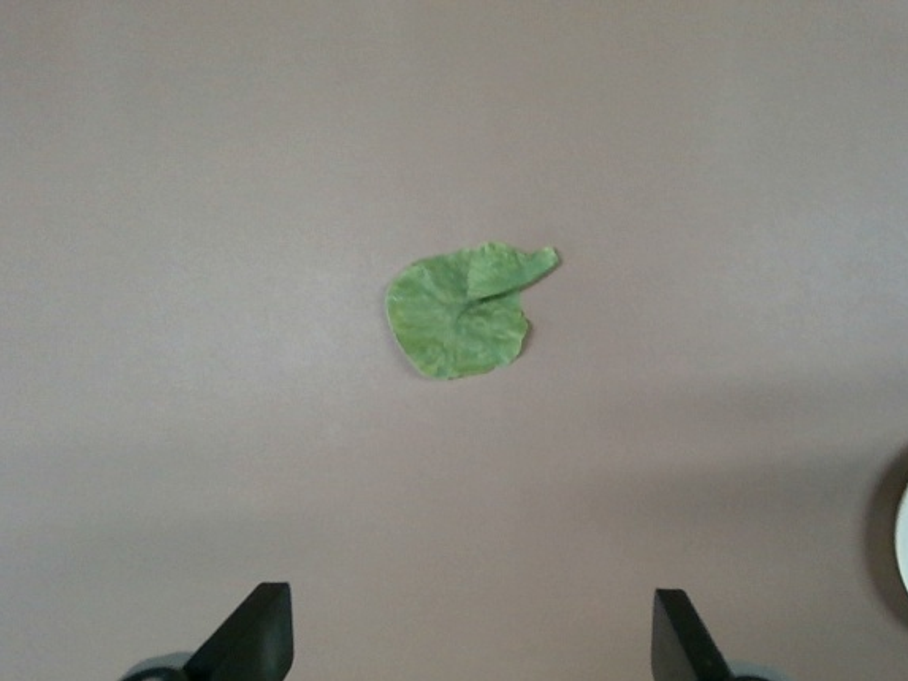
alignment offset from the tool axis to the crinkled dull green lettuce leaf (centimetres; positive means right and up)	[-4, 9]
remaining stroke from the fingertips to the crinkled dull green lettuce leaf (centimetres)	35
